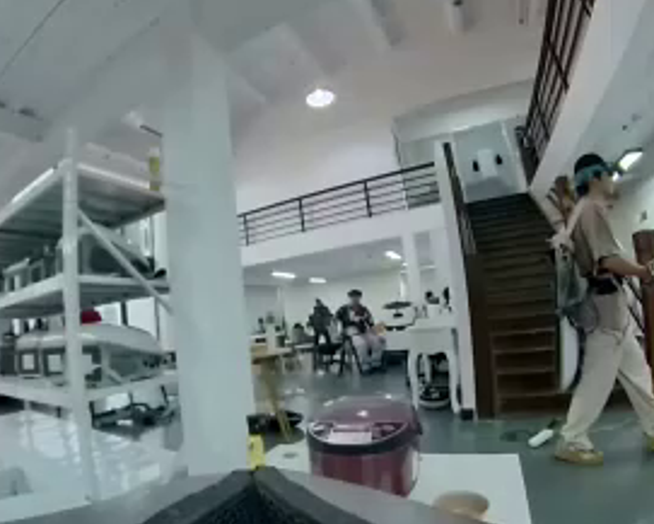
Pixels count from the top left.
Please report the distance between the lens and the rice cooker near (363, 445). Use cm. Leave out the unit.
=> 67.3
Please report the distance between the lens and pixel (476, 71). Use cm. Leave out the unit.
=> 667.2
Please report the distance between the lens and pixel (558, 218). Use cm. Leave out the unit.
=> 483.6
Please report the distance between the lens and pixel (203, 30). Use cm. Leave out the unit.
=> 159.5
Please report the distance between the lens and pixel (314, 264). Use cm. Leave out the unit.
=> 780.6
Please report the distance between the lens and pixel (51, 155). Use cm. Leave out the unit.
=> 222.5
